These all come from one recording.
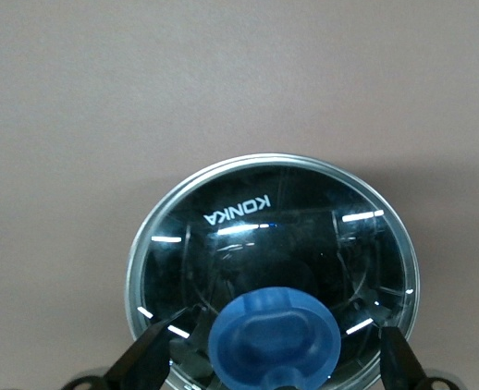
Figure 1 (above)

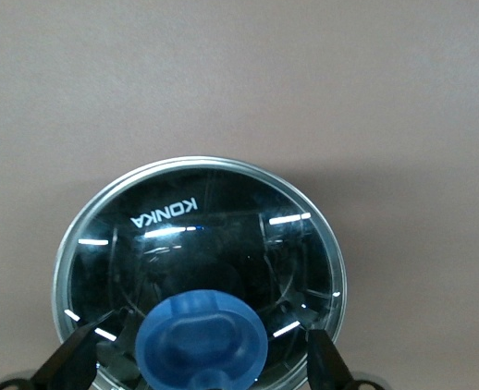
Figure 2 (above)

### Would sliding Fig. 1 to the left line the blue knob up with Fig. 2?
yes

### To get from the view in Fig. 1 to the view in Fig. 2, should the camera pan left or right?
right

